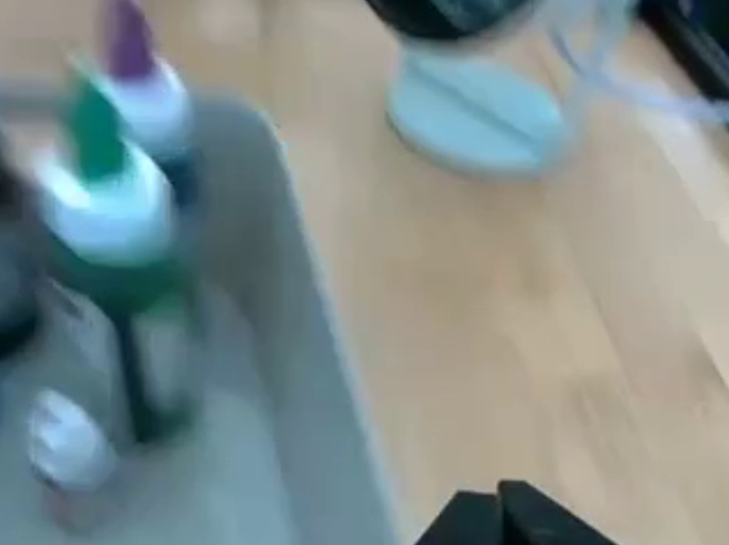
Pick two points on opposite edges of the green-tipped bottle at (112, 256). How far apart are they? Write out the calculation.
Physical span ≈ 3.2 cm
Edges: (50, 271), (178, 242)
Apparent span = √((178 - 50)² + (271 - 242)²) = 131 px
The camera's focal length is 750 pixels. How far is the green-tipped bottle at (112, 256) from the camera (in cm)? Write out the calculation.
Depth = focal length · physical span / apparent span = 750 · 3.2 / 131 = 18.3 cm
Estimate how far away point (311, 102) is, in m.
0.406
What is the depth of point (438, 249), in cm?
34.5
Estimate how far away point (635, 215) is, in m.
0.399
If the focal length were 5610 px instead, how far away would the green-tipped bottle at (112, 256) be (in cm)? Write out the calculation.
Depth = focal length · physical span / apparent span = 5610 · 3.2 / 131 = 137.0 cm
